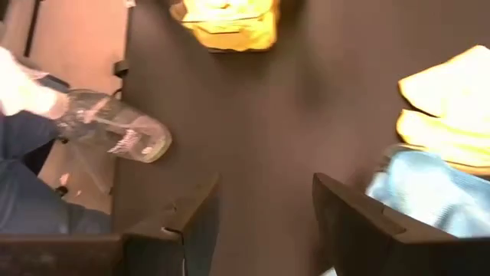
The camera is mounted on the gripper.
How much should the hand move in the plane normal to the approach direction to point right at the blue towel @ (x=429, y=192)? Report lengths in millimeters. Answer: The gripper should go 179 mm to the right and 85 mm down.
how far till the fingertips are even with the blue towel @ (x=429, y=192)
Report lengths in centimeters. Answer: 12.5 cm in the pointing direction.
